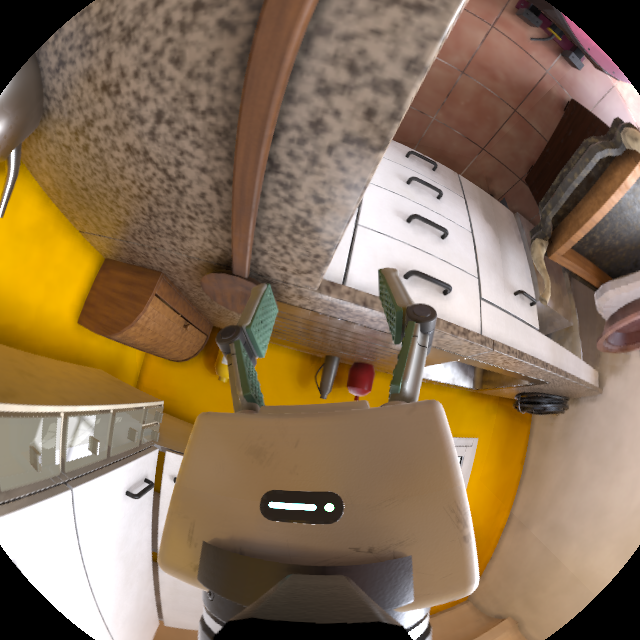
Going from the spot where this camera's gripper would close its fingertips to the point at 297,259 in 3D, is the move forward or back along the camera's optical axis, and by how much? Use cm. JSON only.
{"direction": "forward", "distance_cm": 15.6}

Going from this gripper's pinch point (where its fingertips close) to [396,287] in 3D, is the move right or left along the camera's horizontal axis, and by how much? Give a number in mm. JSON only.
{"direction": "right", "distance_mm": 40}

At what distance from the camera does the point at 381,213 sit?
525 millimetres

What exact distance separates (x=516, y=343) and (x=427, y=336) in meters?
0.669

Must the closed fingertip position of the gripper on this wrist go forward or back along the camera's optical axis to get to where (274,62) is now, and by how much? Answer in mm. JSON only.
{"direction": "back", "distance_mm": 83}

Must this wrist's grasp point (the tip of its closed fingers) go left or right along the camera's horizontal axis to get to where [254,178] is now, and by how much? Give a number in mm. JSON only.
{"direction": "left", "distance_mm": 59}

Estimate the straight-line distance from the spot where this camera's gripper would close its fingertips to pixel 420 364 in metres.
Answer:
0.083

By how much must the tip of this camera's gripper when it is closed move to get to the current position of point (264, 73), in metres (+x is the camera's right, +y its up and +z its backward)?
(-0.036, 0.130, 0.076)

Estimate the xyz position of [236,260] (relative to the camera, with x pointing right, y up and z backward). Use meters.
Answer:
(-0.117, 0.084, -0.310)

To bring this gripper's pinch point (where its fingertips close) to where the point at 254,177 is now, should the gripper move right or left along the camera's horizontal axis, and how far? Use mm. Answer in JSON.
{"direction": "left", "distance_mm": 59}

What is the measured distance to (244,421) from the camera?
0.061 m

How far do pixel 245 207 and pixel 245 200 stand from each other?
0.033 feet

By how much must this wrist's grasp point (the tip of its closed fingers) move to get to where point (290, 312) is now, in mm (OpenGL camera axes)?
(-69, 1, -362)

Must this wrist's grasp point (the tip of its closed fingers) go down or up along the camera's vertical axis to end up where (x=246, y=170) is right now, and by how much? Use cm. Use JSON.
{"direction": "up", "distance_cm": 10.8}

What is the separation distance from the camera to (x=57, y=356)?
33.0cm

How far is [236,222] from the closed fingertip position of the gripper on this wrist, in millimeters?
150

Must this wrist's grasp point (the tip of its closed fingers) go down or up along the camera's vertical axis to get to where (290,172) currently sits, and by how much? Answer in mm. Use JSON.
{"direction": "up", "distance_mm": 113}

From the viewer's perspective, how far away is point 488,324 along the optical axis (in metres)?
0.508

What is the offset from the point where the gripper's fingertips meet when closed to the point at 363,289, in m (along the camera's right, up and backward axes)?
(0.081, 0.044, -0.294)

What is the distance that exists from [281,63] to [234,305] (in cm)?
47.2
